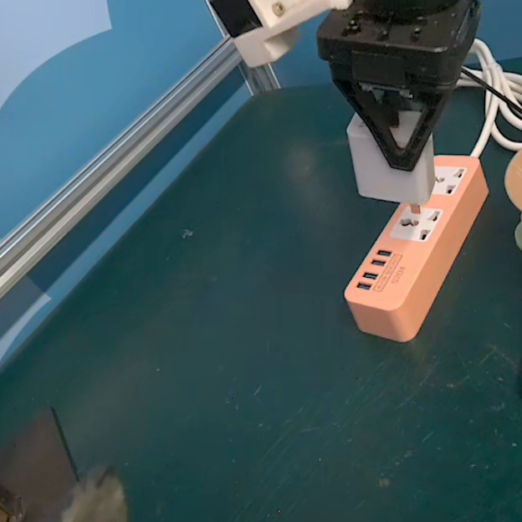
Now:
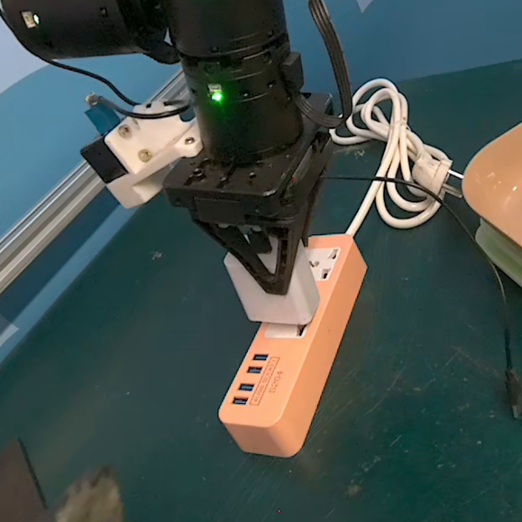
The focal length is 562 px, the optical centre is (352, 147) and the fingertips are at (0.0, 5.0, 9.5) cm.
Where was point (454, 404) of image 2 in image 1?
[489, 404]
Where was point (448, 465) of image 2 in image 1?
[482, 466]
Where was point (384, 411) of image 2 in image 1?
[416, 406]
